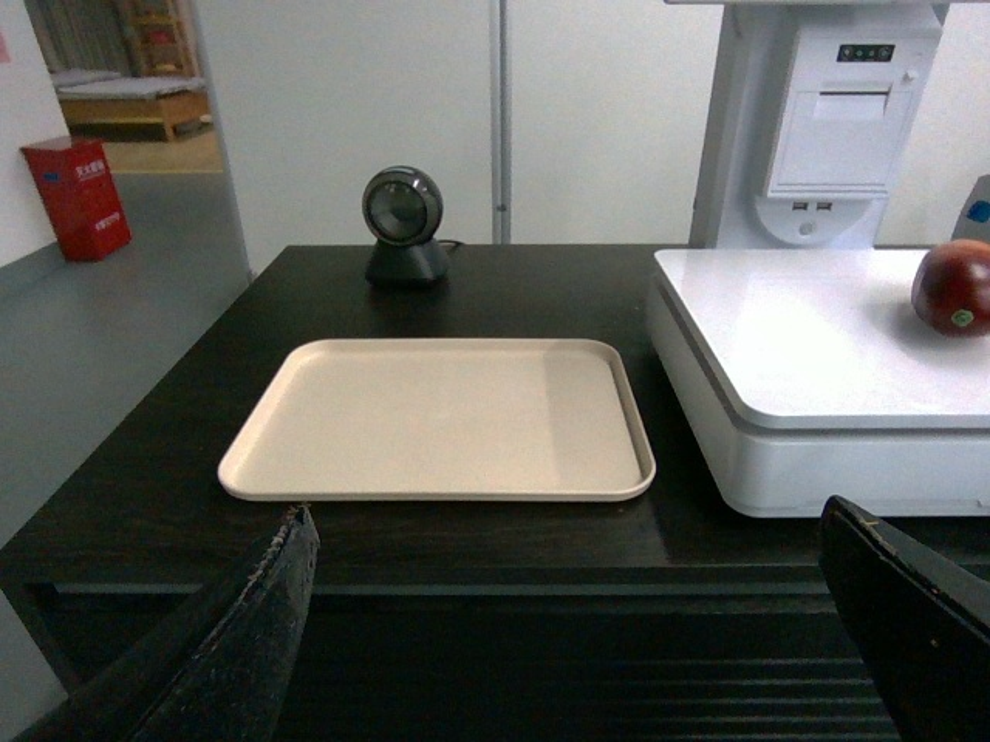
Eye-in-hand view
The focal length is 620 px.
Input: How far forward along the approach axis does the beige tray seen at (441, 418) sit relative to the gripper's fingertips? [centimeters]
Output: About 34.0 centimeters, forward only.
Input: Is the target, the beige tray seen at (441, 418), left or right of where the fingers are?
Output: Should be left.
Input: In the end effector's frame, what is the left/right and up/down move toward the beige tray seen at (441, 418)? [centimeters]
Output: Move the gripper 6.2 centimeters to the left and 20.6 centimeters down.
